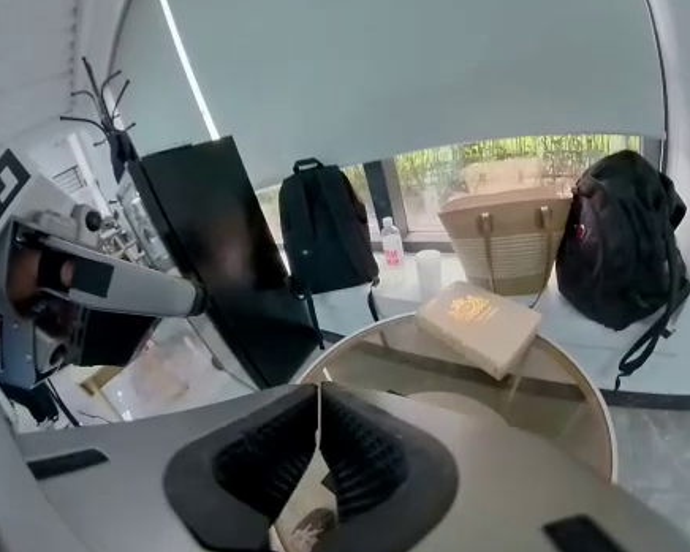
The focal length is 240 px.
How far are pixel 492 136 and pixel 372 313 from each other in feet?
2.392

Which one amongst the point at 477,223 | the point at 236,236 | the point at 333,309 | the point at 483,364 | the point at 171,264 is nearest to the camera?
the point at 483,364

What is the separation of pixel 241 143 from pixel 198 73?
55.0cm

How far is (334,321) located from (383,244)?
1.560ft

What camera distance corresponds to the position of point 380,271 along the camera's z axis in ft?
3.072

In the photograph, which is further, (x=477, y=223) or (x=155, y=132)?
(x=155, y=132)

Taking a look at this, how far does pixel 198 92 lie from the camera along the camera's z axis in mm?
1052

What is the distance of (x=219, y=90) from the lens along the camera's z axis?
0.987 metres

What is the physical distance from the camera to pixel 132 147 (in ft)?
2.738

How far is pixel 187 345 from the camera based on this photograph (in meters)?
1.650

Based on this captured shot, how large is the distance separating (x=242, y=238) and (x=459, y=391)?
3.121ft

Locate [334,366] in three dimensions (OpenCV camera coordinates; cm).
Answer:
(-2.5, 24.5, 62.8)

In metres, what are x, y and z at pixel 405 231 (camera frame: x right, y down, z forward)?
(0.288, -0.206, 1.105)

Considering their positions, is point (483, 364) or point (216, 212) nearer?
point (483, 364)

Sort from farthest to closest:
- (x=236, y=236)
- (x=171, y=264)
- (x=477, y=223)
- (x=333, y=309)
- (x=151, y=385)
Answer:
1. (x=151, y=385)
2. (x=333, y=309)
3. (x=236, y=236)
4. (x=171, y=264)
5. (x=477, y=223)

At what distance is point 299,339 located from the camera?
4.048 feet

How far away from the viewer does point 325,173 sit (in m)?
0.888

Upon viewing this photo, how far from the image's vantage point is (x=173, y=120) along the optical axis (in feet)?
4.258

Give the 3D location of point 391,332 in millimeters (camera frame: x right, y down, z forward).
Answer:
(130, 157, 652)

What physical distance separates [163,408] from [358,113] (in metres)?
1.889

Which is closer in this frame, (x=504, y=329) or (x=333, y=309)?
(x=504, y=329)

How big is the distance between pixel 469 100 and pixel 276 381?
1.353 metres

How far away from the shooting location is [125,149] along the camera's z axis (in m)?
0.802
